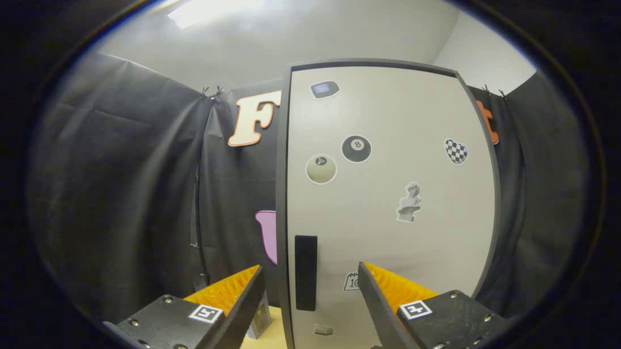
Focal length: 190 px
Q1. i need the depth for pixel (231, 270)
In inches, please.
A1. The depth is 25.9in.

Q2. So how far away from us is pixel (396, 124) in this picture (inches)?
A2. Depth: 8.9in.

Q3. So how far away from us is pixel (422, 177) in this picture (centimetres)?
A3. 20.6cm, roughly.

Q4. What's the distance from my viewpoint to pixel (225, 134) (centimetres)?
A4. It's 86.4cm away.

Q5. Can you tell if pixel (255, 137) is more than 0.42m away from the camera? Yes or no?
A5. Yes

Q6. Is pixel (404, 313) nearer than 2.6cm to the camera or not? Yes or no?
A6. No

